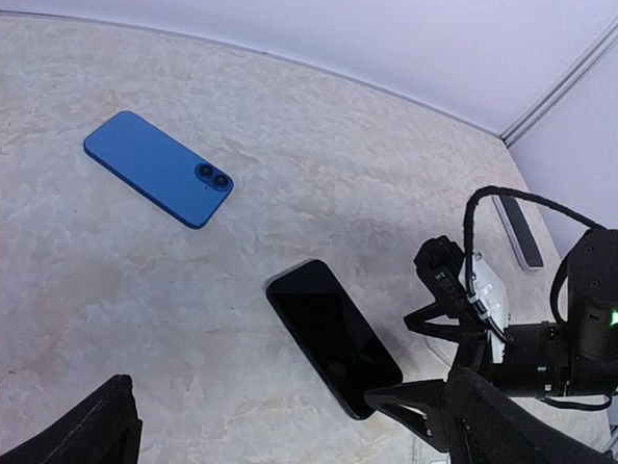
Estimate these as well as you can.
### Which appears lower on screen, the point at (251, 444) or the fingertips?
In the frame, the point at (251, 444) appears lower than the fingertips.

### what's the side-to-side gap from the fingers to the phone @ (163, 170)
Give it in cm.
11.6 cm left.

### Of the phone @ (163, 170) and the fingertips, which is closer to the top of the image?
The phone @ (163, 170) is closer to the top edge than the fingertips.

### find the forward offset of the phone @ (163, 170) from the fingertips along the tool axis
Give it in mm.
Still 256 mm.

